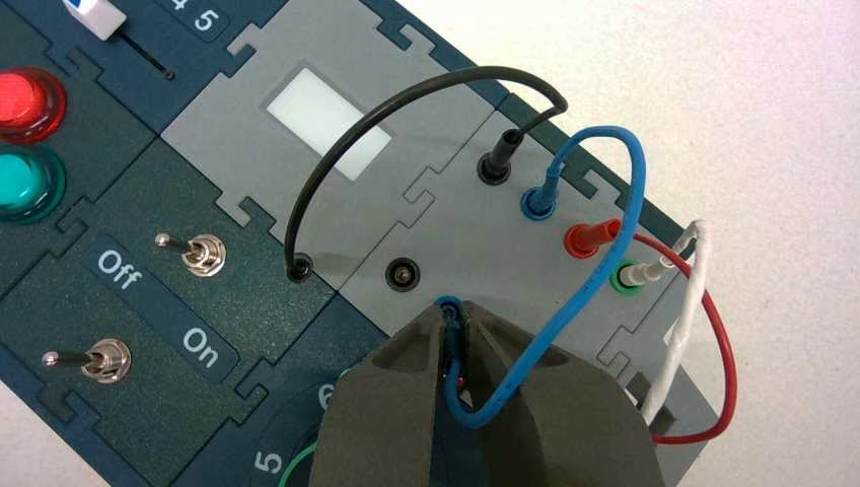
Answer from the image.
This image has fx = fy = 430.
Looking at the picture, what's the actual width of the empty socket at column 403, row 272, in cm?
1.3 centimeters
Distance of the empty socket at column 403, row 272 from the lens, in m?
0.168 meters
